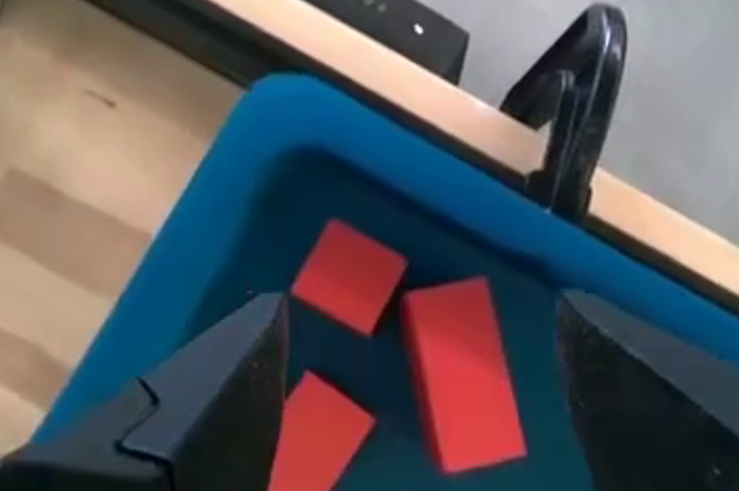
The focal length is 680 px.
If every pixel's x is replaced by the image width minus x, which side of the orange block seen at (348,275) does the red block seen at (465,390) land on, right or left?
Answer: left
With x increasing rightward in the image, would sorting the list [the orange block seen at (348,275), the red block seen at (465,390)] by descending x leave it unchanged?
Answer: no
